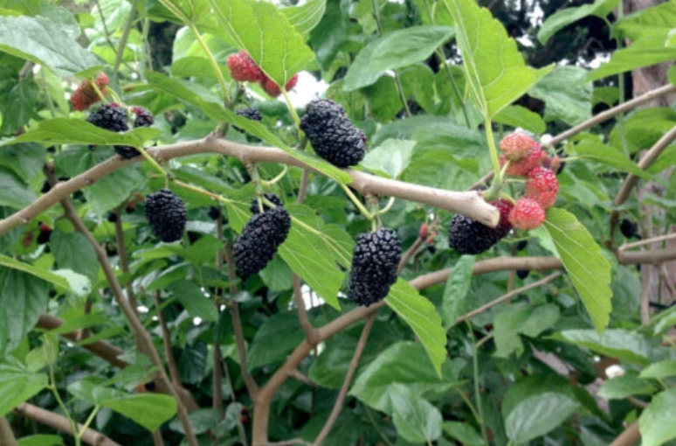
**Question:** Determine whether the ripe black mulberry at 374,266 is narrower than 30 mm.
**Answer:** Yes.

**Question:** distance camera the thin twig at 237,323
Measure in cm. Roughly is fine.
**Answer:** 59 cm.

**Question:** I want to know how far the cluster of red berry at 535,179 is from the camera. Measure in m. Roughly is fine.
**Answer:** 0.34 m.

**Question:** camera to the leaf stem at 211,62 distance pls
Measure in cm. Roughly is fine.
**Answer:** 35 cm.

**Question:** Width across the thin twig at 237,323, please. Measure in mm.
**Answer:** 5 mm.

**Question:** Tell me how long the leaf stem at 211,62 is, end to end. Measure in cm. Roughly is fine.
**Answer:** 3 cm.

